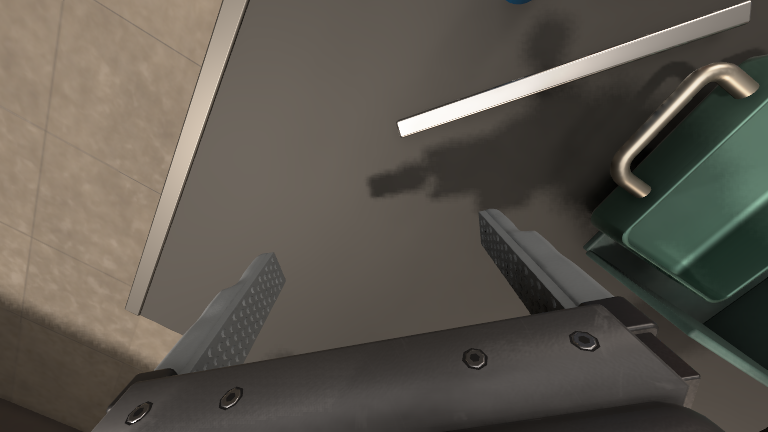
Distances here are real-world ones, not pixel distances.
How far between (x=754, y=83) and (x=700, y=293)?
0.139m

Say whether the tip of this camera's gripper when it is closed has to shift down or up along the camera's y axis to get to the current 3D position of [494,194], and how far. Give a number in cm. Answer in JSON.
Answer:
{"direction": "up", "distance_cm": 3.7}

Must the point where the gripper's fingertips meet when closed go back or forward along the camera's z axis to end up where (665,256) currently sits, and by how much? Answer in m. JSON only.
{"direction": "forward", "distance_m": 0.079}

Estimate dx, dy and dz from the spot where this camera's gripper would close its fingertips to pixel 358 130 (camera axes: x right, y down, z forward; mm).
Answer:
(-18, -90, 84)

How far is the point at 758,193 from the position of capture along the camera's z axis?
0.208 meters

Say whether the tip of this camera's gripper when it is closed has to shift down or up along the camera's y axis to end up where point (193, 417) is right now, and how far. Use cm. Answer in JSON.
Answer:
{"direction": "down", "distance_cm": 2.3}

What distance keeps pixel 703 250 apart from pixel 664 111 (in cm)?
14.3

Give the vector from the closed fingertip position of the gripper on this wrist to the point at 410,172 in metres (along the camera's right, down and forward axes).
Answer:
(0.027, -0.056, 0.093)

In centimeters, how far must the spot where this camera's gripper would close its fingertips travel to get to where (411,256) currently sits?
12.9

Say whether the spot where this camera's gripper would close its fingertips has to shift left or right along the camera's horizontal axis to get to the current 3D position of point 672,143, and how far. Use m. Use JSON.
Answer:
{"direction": "right", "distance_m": 0.203}

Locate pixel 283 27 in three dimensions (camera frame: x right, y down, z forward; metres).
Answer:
(-0.077, -0.144, 0.212)

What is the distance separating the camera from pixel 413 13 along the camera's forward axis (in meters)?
0.203

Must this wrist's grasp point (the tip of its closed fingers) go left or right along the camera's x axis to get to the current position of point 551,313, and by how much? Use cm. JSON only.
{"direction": "right", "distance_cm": 4.0}

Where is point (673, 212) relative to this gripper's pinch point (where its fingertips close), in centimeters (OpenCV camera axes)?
(23.1, -2.0, 6.6)

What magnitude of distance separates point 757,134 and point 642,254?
0.118 m

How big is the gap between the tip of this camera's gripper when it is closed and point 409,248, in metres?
0.124

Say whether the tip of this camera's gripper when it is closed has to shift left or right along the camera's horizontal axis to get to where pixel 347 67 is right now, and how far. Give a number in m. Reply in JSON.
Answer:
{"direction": "left", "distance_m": 0.025}

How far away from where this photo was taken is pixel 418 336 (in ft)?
0.203

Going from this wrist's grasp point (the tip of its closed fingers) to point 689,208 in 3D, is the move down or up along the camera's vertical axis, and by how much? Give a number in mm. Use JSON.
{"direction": "up", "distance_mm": 23}

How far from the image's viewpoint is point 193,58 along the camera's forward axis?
959 millimetres
